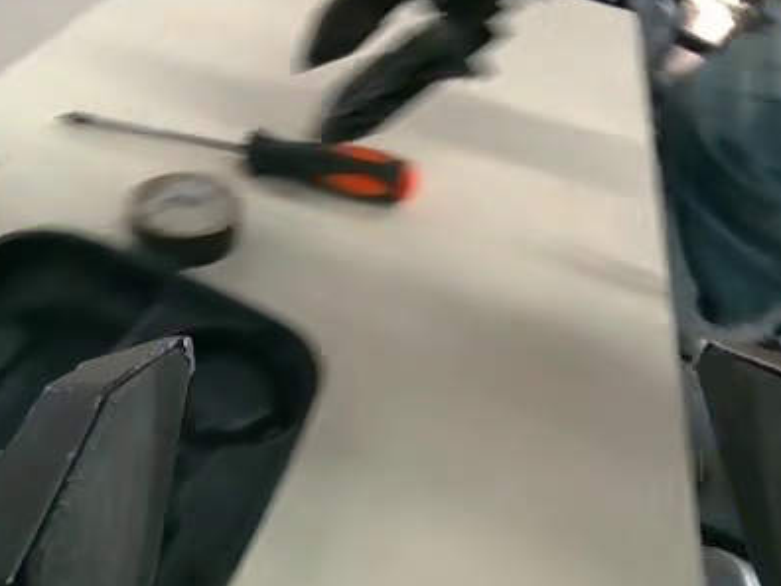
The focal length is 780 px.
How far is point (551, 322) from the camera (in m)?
0.347
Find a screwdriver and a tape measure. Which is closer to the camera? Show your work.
Screwdriver: at (359, 174), depth ≈ 37.3 cm
Tape measure: at (184, 214), depth ≈ 32.6 cm
Compare the depths: 32.6 < 37.3
Answer: tape measure
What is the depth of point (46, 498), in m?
0.065
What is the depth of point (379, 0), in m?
0.330
